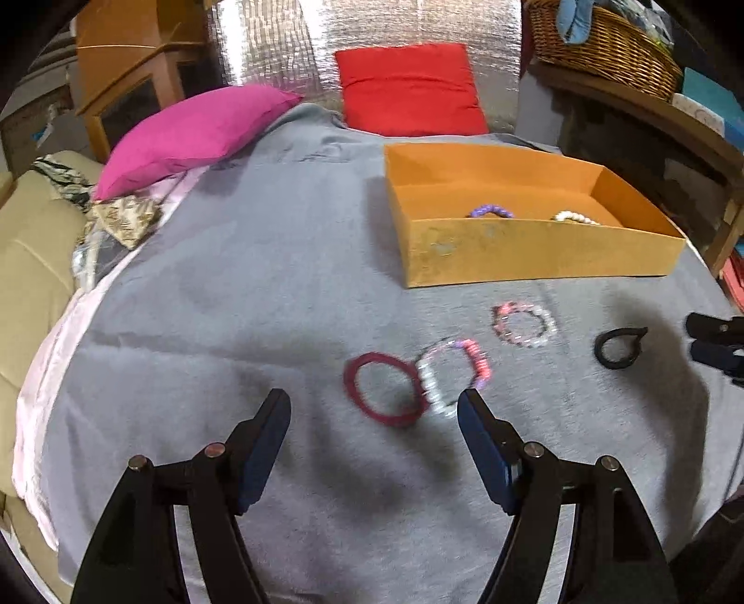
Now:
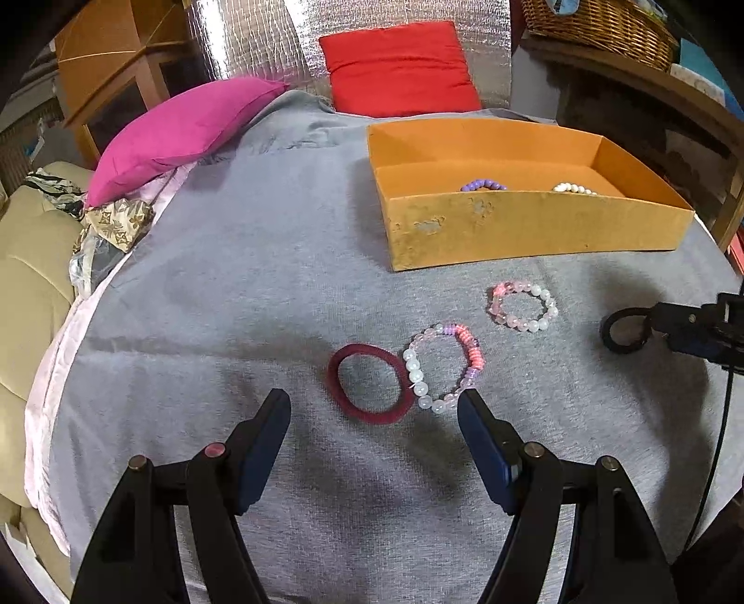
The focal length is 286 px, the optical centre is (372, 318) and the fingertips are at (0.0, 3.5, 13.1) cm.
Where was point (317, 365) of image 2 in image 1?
[335, 371]
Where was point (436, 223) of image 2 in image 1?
[451, 245]
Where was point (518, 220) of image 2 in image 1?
[524, 246]
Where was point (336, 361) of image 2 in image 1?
[354, 368]
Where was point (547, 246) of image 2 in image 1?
[549, 271]
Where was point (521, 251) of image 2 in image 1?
[525, 274]
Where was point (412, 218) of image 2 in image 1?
[429, 239]
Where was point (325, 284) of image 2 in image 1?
[341, 295]
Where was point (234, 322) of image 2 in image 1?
[248, 325]
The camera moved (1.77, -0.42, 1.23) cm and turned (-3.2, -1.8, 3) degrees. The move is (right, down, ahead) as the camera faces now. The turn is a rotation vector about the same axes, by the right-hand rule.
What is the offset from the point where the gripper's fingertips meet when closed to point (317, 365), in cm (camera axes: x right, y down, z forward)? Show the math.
Same point in image 1: (335, 371)
Lens distortion: small
With the camera's turn undone = (335, 371) rotated by (3.2, 1.8, -3) degrees = (347, 356)
Disparity in x = 347 - 317 = 30 px
Pixels from centre = 347 - 372 = -25 px
Depth = (focal length * move right - pixels from centre * move ahead) / disparity = (286 * 1.77 - (-25) * 1.23) / 30 = (506.22 - (-30.75)) / 30 = 536.97 / 30 = 17.9 cm
Right of the camera = (x - centre x) * depth / focal length = (317 - 372) * 17.9 / 286 = -3.4 cm
Down from the camera = (y - centre y) * depth / focal length = (365 - 318) * 17.9 / 286 = 2.9 cm
Offset = (right, down, depth) - fingertips = (-3.4, 2.9, 17.9) - (0.0, 3.5, 13.1) = (-3.4, -0.6, 4.8) cm
If I closed now, would that point be between the fingertips? no
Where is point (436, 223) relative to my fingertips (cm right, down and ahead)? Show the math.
Same point in image 1: (451, 245)
Lens distortion: small
With the camera's turn undone = (451, 245) rotated by (3.2, 1.8, -3) degrees = (458, 223)
Disparity in x = 458 - 436 = 22 px
Pixels from centre = 458 - 372 = 86 px
Depth = (focal length * move right - pixels from centre * move ahead) / disparity = (286 * 1.77 - 86 * 1.23) / 22 = (506.22 - 105.78) / 22 = 400.44 / 22 = 18.2 cm
Right of the camera ~ 4.3 cm
Down from the camera ~ -6.4 cm
Offset = (right, down, depth) - fingertips = (4.3, -6.4, 18.2) - (0.0, 3.5, 13.1) = (4.3, -9.9, 5.1) cm
If I closed now, would that point be between the fingertips? no
